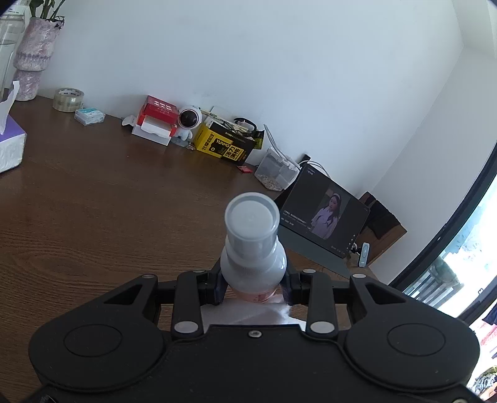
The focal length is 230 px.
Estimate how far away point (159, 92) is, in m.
0.63
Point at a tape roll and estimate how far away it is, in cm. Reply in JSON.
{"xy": [68, 99], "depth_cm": 42.6}
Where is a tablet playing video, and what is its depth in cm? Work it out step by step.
Pixel: (323, 214)
Edges: (309, 239), (339, 185)
Size in the image = sqrt((339 - 309)^2 + (239 - 185)^2) = 62 px
Actual size: about 19.0 cm
Depth = focal length * actual size / size in the image = 230 * 19.0 / 62 = 70.5 cm
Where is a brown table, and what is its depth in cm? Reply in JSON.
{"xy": [93, 201], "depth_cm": 31.6}
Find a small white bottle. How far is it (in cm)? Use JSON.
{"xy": [253, 263], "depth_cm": 9.5}
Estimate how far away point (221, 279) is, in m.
0.11
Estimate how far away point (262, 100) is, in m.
0.80
